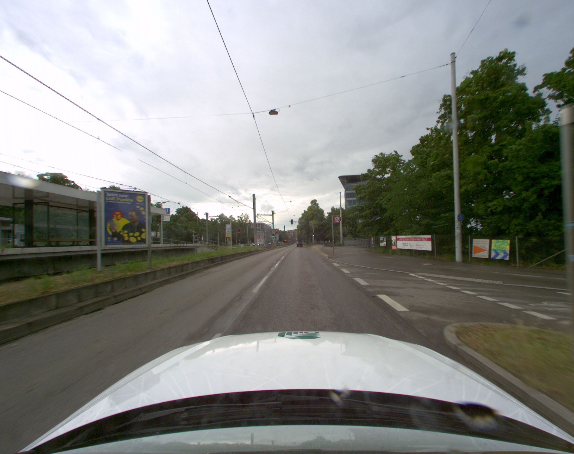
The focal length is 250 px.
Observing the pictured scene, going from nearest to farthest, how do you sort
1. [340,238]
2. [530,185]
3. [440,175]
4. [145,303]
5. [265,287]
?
1. [145,303]
2. [265,287]
3. [530,185]
4. [440,175]
5. [340,238]

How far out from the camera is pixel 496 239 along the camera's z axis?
42.4 feet

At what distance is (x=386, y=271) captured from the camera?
1139 cm

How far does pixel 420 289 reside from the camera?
7.34 metres

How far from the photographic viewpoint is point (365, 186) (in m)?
27.1

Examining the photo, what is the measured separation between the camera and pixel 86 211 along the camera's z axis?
15886 millimetres

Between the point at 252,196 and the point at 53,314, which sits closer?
the point at 53,314

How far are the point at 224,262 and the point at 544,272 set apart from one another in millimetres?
15845

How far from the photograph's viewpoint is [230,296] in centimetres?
679

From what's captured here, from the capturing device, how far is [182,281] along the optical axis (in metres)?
9.54

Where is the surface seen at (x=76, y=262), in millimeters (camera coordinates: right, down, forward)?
(-10051, 1676, 12405)

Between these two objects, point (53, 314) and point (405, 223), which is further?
point (405, 223)

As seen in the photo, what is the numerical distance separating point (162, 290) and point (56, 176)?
44.7 metres

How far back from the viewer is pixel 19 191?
10.6 metres

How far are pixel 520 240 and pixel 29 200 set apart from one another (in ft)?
80.6

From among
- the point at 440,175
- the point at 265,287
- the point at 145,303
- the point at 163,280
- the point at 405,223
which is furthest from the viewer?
the point at 405,223

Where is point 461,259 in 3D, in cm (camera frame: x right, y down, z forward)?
(999, 185, 1405)

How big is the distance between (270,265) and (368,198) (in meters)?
13.7

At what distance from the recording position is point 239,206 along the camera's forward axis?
110ft

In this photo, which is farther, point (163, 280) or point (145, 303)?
point (163, 280)

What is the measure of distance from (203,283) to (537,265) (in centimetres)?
1540

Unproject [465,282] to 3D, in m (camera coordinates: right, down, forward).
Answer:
(6.33, 1.93, 8.68)

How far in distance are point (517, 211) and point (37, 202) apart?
23.8 meters
